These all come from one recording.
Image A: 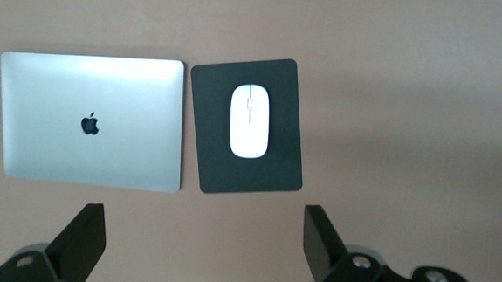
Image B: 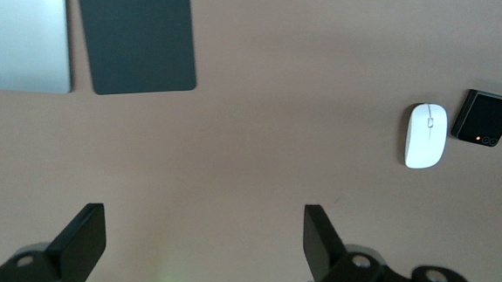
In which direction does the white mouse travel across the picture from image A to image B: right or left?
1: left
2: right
2

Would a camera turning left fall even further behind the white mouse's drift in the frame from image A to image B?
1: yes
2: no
1

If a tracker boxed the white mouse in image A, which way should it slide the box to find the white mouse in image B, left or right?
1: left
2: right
2

